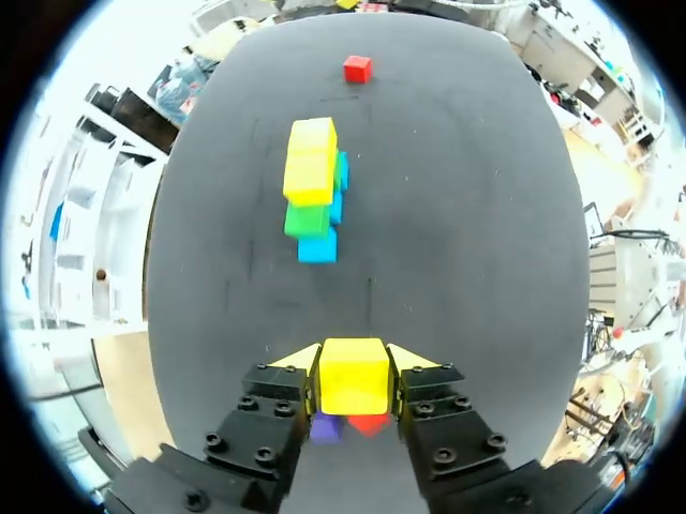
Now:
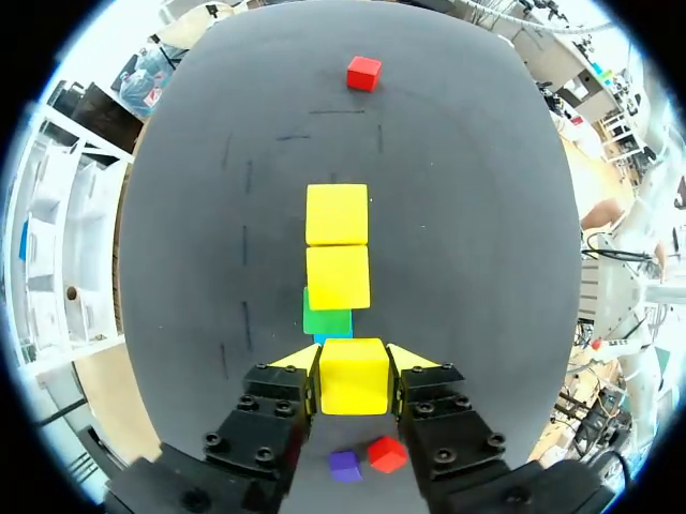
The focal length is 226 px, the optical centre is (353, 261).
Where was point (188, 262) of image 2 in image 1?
[205, 218]
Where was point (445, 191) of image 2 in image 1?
[428, 155]
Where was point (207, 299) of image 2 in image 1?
[216, 247]
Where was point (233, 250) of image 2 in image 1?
[243, 205]
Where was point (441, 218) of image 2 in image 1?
[423, 177]
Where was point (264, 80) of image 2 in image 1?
[279, 81]
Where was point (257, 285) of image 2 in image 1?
[258, 233]
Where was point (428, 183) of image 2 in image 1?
[411, 149]
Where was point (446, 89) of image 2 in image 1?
[434, 77]
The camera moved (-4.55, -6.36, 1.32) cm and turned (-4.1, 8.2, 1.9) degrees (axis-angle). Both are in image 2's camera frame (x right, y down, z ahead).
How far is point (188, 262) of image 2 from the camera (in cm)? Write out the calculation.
Same point in image 1: (205, 218)
Lens distortion: too large to triangulate
Depth by eye ≈ 18.8 cm
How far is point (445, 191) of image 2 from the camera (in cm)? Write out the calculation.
Same point in image 1: (428, 155)
Lens distortion: too large to triangulate
Depth by eye ≈ 20.5 cm
